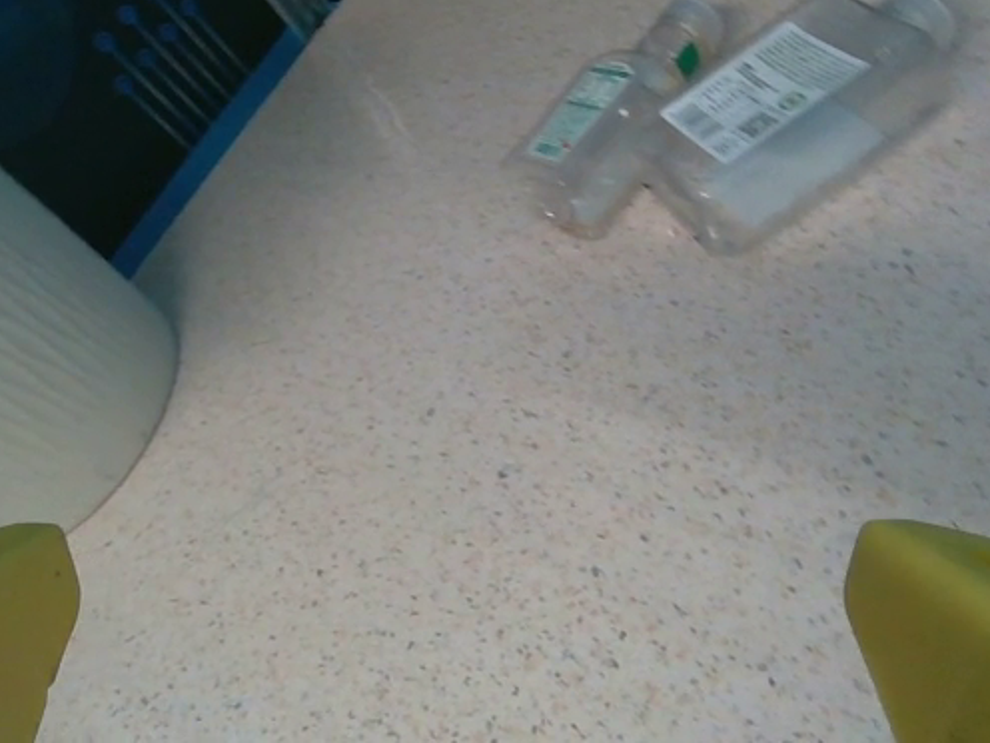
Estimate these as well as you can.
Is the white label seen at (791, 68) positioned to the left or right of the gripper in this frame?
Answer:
Right
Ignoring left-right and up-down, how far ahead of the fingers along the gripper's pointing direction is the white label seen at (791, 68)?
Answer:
Approximately 333 mm
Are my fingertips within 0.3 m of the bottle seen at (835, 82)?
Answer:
Nope
